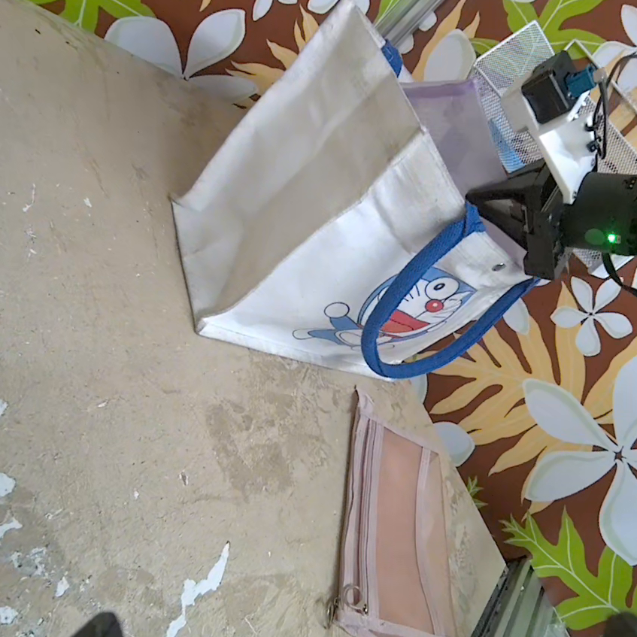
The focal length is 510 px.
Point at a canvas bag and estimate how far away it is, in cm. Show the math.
Location: (326, 192)
Edge pixels: (194, 316), (438, 153)
Size in pixels = √((438 − 194)² + (316 − 153)²) = 293 px
True size ≈ 23.5 cm
Depth = focal length × true size / size in pixels = 510 × 23.5 / 293 = 40.9 cm
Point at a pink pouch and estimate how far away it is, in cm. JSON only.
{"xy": [395, 599], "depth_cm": 42.4}
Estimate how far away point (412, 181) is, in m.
0.366
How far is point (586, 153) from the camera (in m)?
0.384
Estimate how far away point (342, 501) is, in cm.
47.1
